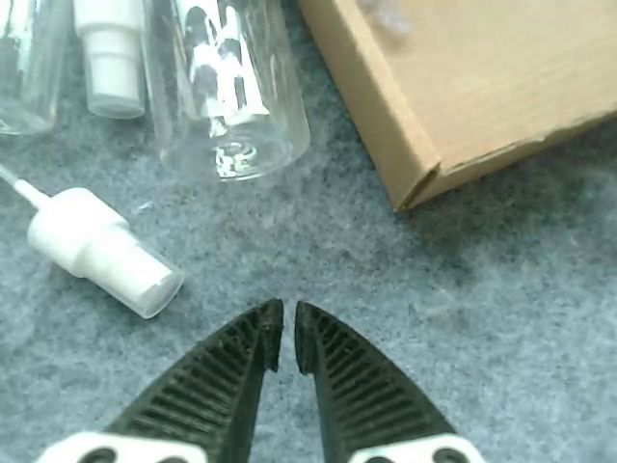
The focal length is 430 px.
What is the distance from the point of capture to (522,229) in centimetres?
14.0

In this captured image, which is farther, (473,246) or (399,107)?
(473,246)

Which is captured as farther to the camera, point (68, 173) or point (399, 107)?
point (68, 173)

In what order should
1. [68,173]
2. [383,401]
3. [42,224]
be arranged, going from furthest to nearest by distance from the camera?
[68,173]
[42,224]
[383,401]

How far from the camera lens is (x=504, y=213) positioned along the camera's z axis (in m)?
0.14

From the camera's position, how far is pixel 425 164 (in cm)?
9.7

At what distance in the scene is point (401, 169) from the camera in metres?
0.11

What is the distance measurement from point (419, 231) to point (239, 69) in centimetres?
7.3

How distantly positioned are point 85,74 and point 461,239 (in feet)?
0.46

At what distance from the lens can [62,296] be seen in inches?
5.53

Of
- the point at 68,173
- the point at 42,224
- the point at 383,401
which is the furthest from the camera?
the point at 68,173

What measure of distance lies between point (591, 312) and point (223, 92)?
0.421 ft

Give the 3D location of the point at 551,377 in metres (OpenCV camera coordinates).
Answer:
(0.071, 0.045, 0.134)

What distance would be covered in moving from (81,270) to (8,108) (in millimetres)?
68

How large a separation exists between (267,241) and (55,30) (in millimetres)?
105

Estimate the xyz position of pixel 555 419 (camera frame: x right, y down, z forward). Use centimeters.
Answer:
(7.2, 5.7, 13.2)

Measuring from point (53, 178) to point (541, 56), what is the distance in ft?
0.55

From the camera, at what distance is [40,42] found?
0.15 meters

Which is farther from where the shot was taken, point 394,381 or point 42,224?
point 42,224

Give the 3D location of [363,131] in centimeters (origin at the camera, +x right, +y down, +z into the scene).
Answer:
(1.4, -3.1, 13.5)

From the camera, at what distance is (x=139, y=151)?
147 millimetres

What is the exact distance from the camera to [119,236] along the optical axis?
130mm

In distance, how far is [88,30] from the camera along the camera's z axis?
13.3 centimetres
